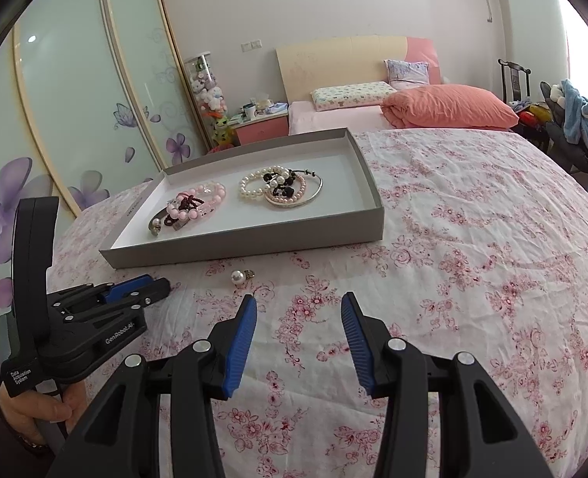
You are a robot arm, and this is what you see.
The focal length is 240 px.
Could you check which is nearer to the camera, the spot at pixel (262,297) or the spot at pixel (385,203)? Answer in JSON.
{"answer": "spot at pixel (262,297)"}

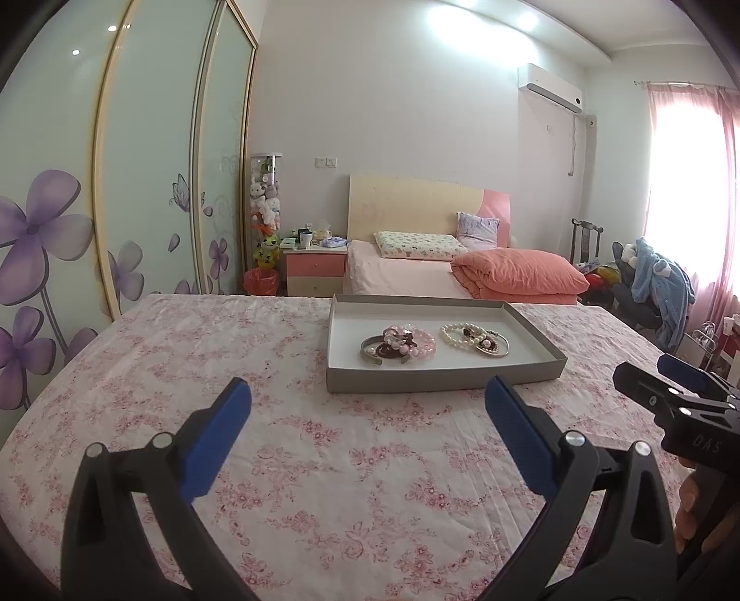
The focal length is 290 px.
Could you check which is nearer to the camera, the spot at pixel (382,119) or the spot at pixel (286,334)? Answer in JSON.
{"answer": "spot at pixel (286,334)"}

